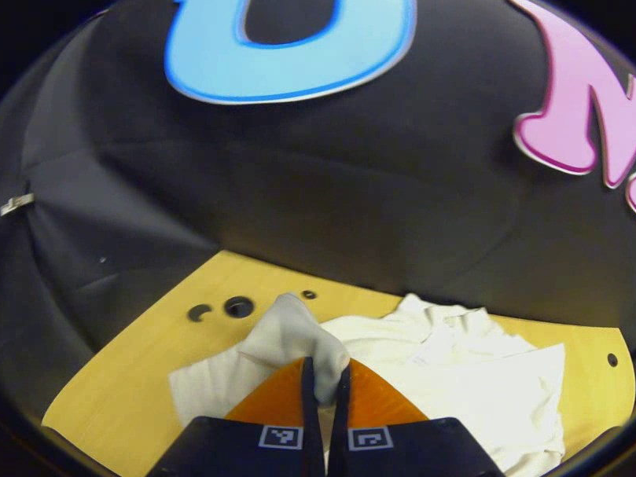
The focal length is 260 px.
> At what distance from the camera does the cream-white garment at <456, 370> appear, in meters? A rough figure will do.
0.28 m
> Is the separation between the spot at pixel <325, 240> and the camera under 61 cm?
Yep
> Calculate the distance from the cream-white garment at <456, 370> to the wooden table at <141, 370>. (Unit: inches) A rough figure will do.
18 in
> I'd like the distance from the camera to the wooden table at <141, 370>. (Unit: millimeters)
245 mm
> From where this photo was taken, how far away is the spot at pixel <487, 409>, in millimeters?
198 mm
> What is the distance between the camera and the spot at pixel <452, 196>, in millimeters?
257 mm
